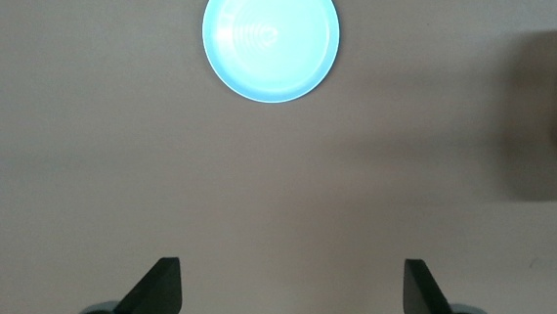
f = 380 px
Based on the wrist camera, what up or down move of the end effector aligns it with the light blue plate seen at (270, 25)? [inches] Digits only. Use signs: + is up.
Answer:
7.2
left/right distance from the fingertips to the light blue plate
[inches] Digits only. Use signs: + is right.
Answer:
-2.1
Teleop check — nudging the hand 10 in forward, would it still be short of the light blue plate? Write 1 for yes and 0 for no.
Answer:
1
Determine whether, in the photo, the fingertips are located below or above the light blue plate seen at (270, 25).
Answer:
below
